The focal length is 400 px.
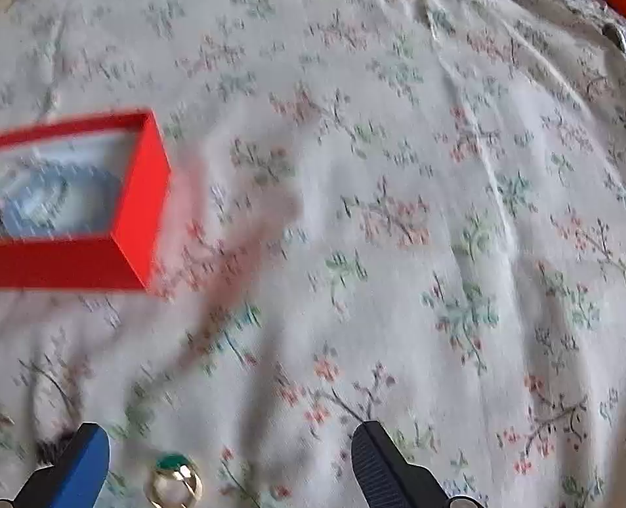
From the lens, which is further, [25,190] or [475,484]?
[25,190]

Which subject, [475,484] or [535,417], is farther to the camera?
[535,417]

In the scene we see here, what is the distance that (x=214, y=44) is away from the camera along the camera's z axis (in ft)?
1.041

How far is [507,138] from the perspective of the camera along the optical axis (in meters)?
0.282

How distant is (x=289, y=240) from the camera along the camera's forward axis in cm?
22.2

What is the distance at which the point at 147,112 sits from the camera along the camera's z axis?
20.8cm

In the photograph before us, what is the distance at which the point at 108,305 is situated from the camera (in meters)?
0.202

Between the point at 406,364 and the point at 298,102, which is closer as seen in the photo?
the point at 406,364

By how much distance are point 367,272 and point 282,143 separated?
0.351 ft

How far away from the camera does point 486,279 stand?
221 mm

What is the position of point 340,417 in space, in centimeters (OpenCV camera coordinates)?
(1.5, 7.5, 17.8)

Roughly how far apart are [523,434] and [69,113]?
39.0 centimetres

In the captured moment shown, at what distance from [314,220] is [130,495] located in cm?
17.8

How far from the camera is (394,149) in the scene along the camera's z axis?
26.8 centimetres

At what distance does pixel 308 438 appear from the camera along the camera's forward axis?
17.1cm

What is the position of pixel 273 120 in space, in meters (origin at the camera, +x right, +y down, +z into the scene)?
(-0.024, -0.095, 0.275)

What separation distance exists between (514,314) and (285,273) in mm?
133

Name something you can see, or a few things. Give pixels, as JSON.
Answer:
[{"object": "gold ring", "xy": [174, 482]}]
